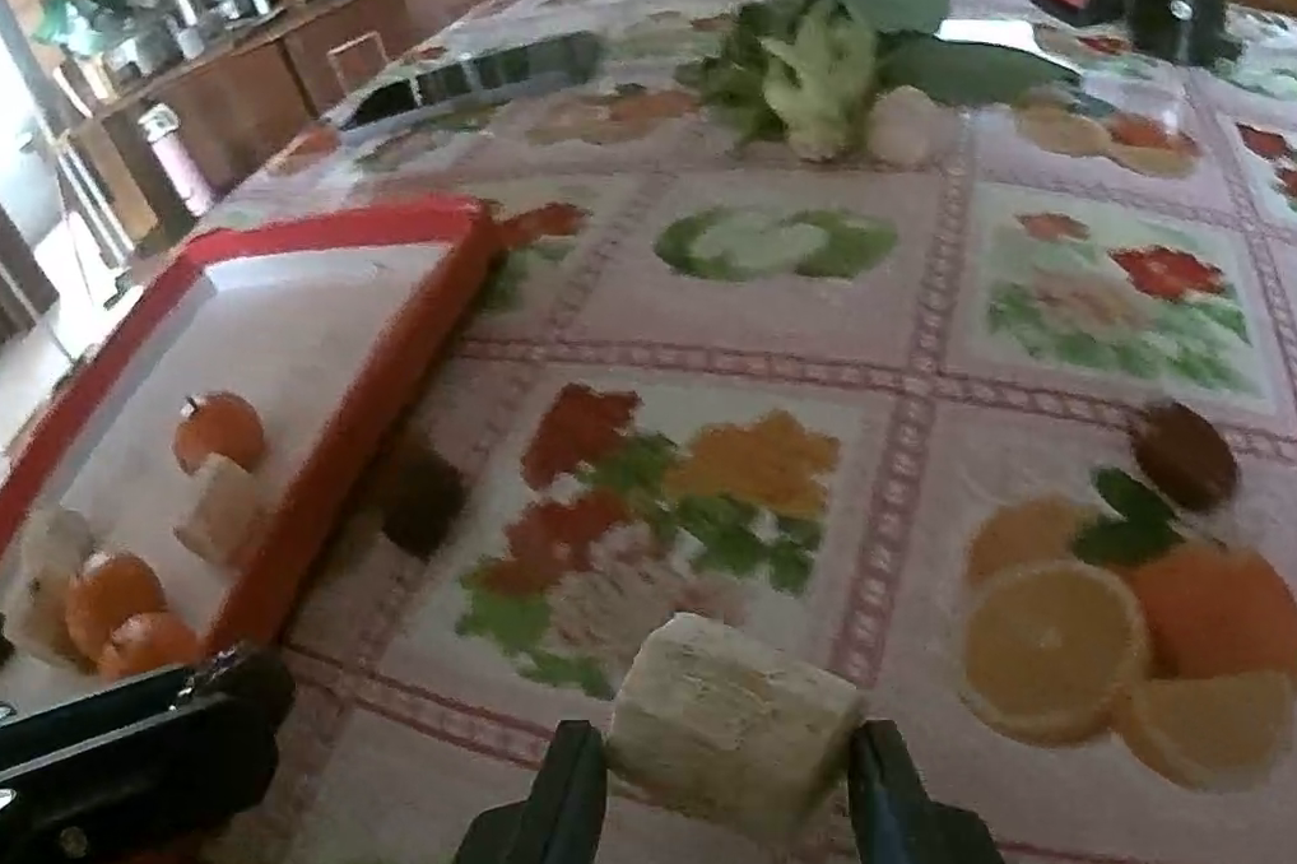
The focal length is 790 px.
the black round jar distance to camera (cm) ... 30.0
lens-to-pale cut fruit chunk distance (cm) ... 10.6
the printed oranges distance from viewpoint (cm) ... 15.4
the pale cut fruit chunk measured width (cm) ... 3.4
